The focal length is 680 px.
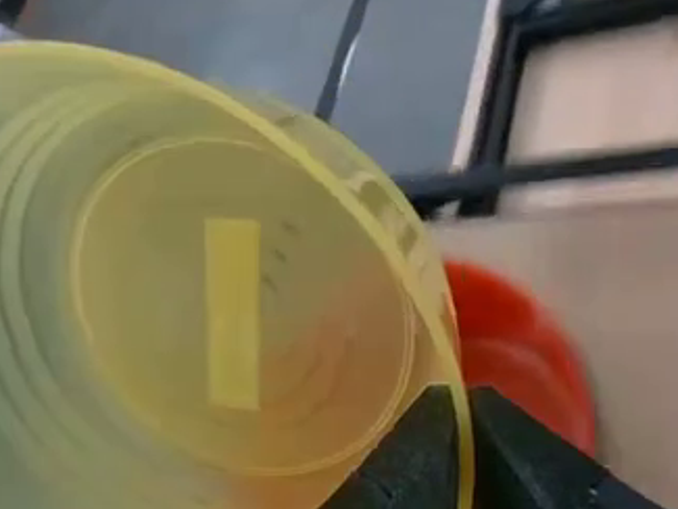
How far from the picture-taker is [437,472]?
7.3 cm

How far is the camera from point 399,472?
0.073 meters

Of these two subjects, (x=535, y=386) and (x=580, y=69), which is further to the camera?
(x=580, y=69)

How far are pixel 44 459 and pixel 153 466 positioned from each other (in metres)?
0.024

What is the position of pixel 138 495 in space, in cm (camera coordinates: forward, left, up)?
(15.3, 4.5, -5.4)

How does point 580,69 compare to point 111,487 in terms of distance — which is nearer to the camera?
point 111,487

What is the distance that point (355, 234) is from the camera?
0.123 meters

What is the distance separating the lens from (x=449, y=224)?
300 mm

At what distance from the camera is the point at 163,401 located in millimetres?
153

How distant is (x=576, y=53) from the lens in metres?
0.498

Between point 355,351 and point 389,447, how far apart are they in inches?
2.06

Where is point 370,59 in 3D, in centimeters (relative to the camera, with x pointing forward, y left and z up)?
(209.1, -10.0, 59.0)

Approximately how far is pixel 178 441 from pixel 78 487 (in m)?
0.024

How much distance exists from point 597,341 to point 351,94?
190.0cm

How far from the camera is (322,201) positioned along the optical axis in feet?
0.408

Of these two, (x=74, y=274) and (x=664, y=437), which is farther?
(x=664, y=437)

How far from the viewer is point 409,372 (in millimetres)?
128
